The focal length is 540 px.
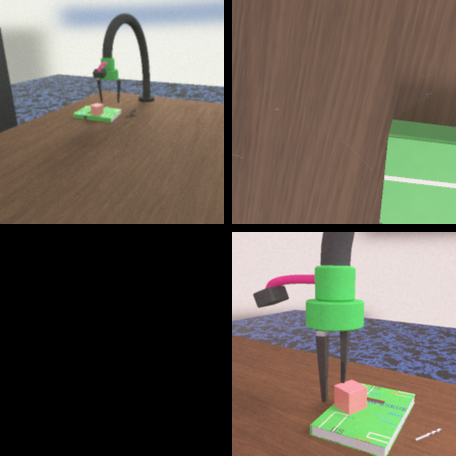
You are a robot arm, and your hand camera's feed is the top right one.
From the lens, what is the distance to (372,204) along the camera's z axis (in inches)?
9.04

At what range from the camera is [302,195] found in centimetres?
23.4

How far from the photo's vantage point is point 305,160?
22.9 centimetres

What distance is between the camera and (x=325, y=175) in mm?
229

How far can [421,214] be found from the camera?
0.207 metres

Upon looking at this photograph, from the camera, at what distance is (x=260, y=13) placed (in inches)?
8.46
